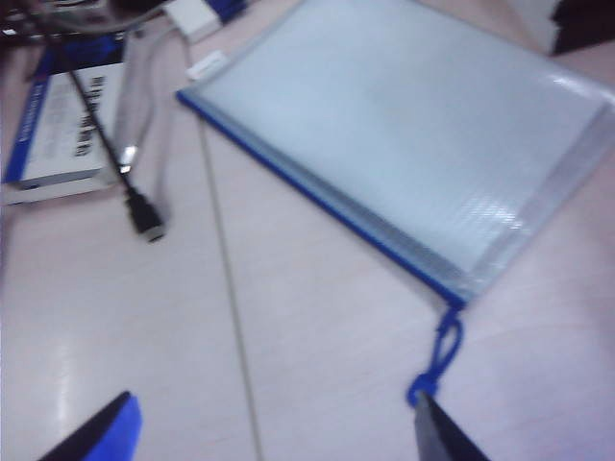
The spot at x=87, y=266 lies at roughly 35 centimetres from the camera.
The spot at x=521, y=285 lies at roughly 29 centimetres from the camera.
The spot at x=197, y=69 lies at roughly 44 centimetres from the camera.
The spot at x=324, y=252 lies at roughly 33 centimetres from the camera.
The spot at x=338, y=209 lies at roughly 34 centimetres from the camera.
The spot at x=522, y=155 lies at roughly 34 centimetres from the camera.
In camera coordinates, the spot at x=128, y=113 has a depth of 41 centimetres.
